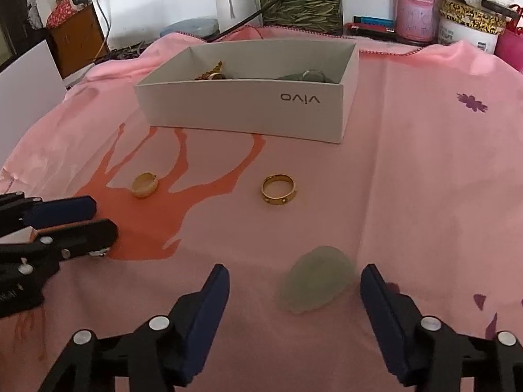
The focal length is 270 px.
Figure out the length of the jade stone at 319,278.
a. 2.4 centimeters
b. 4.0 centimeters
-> b. 4.0 centimeters
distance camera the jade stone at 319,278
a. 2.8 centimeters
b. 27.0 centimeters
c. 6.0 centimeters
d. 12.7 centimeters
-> d. 12.7 centimeters
